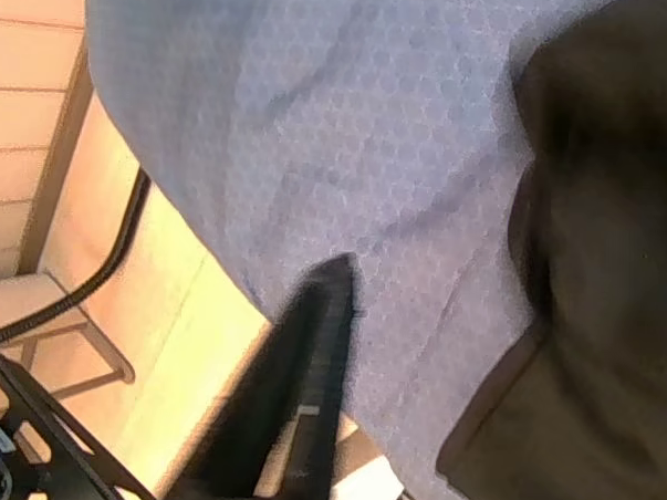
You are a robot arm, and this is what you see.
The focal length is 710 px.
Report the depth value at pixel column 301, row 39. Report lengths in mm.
Around 252 mm.

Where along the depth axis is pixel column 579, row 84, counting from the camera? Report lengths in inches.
Depth: 6.8 in.

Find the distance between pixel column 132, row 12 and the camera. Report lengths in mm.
336 mm from the camera.

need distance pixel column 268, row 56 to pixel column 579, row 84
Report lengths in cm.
approx 12.7 cm

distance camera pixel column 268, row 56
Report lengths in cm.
About 26.5 cm.

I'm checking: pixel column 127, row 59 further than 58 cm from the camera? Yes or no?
No.

